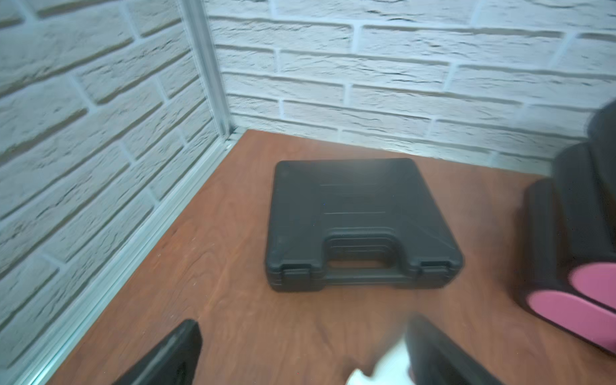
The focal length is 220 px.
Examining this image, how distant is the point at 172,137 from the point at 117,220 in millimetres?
181

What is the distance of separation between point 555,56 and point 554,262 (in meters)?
0.316

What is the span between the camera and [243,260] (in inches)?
12.94

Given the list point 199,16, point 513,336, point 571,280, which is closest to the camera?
point 571,280

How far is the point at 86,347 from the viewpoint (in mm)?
263

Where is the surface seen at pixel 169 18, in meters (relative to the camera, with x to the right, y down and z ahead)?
(-0.249, -0.292, 0.403)

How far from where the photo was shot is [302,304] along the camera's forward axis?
0.286 m

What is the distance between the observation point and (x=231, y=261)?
0.328 m

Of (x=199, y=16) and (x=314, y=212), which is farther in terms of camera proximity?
(x=199, y=16)

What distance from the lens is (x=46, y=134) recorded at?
0.276m

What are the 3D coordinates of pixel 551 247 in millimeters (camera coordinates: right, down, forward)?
(283, 60, 261)

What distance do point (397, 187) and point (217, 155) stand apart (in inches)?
16.12

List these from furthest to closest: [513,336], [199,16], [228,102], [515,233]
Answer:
[228,102] > [199,16] > [515,233] > [513,336]

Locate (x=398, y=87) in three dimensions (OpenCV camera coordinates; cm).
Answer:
(17.9, -19.3, 44.7)

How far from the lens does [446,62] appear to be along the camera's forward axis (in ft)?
1.305

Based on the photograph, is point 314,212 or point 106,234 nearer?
point 314,212

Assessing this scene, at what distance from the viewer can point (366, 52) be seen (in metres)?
0.420

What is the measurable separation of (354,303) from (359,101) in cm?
37.6

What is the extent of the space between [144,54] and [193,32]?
0.116m

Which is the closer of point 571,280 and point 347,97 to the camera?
point 571,280

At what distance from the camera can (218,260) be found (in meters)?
0.330

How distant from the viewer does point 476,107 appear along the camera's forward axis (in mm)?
431

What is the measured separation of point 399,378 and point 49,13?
537mm
